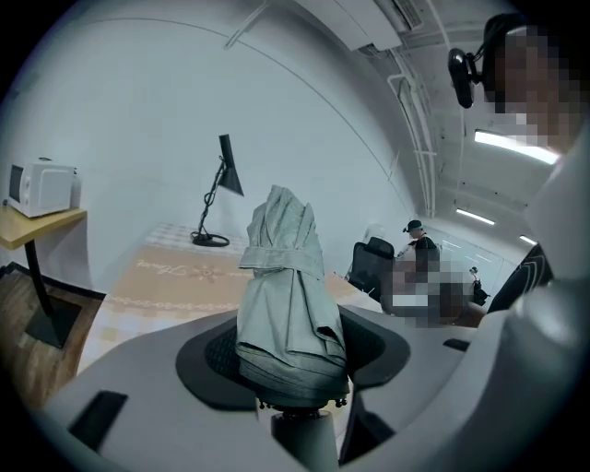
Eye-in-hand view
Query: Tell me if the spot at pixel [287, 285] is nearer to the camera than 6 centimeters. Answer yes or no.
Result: no
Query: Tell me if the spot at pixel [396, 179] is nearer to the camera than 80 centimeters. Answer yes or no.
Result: no
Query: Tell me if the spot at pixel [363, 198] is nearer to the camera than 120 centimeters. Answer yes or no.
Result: no
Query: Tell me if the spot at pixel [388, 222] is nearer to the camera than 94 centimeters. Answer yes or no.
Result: no
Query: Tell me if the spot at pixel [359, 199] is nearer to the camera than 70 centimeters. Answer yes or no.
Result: no
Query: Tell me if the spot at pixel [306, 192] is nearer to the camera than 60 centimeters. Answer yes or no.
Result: no
